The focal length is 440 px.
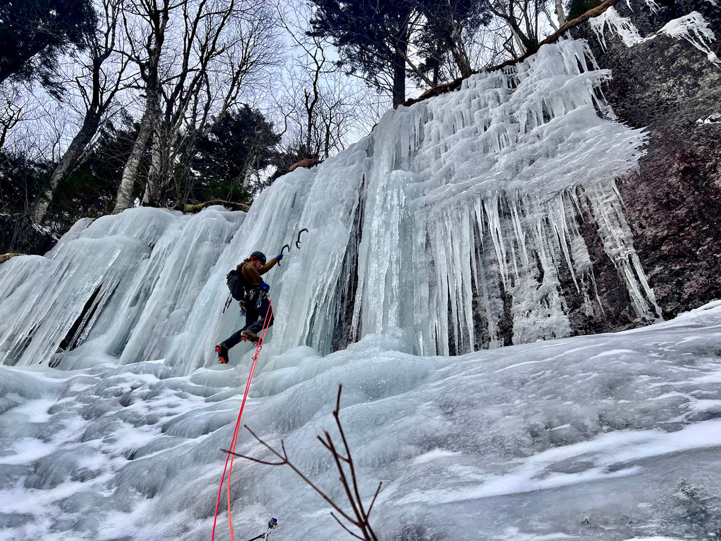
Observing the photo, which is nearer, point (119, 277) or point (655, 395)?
point (655, 395)

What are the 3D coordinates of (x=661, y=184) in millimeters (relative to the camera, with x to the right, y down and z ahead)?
(2610, -749, 3807)

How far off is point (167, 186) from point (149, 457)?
321 inches

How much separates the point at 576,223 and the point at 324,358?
2.67 meters

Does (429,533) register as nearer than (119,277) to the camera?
Yes

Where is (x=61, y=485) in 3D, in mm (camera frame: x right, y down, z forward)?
(-1873, 1347, 2750)

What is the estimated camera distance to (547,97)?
5.16 meters

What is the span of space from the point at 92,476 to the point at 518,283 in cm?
379

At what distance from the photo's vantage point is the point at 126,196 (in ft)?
33.1

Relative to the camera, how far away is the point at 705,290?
10.8ft

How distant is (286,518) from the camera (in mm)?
1789

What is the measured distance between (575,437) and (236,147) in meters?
14.4

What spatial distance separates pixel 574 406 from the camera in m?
1.83

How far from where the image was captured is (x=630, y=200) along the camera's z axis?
391 centimetres

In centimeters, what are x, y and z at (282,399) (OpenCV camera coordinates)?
(-53, 86, 294)

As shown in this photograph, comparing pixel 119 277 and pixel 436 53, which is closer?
pixel 119 277

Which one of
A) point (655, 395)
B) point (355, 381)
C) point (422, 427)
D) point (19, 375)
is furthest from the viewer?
point (19, 375)

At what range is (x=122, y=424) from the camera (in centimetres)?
363

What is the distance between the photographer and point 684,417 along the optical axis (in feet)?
5.05

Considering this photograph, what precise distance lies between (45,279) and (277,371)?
5429mm

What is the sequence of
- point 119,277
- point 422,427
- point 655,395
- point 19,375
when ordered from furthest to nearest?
1. point 119,277
2. point 19,375
3. point 422,427
4. point 655,395

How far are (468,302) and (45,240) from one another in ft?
35.2

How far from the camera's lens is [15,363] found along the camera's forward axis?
6605 mm
